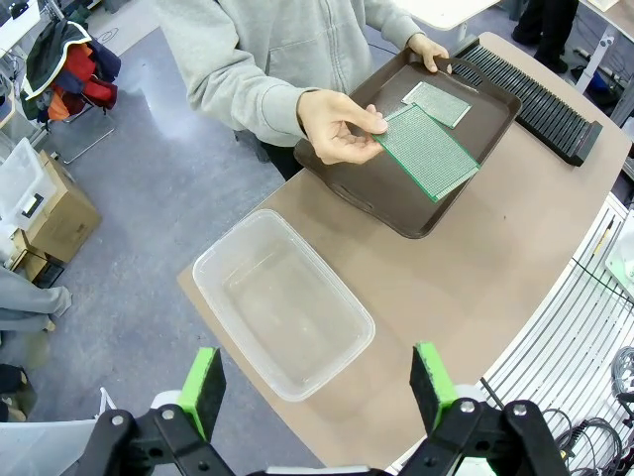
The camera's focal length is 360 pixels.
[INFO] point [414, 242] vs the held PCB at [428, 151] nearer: the held PCB at [428, 151]
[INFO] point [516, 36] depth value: 2061 mm
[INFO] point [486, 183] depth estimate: 750 mm
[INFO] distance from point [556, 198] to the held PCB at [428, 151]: 518 mm
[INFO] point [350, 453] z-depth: 593 mm
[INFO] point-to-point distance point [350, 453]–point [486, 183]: 644 mm
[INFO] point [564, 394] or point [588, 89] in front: point [564, 394]
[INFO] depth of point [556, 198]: 719 mm
